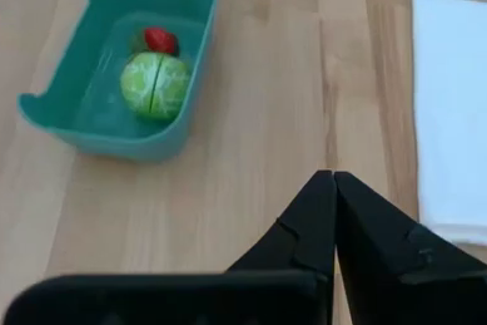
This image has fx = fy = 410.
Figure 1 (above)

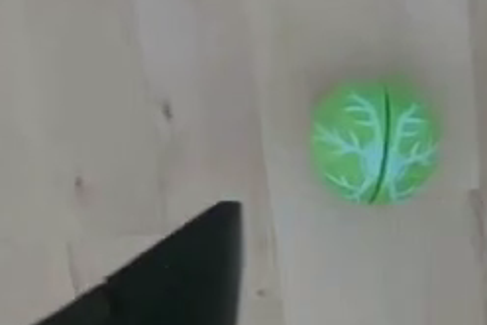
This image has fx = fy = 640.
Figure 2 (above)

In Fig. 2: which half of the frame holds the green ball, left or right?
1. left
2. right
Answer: 2. right
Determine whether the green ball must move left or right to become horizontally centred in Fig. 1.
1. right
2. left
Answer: 1. right
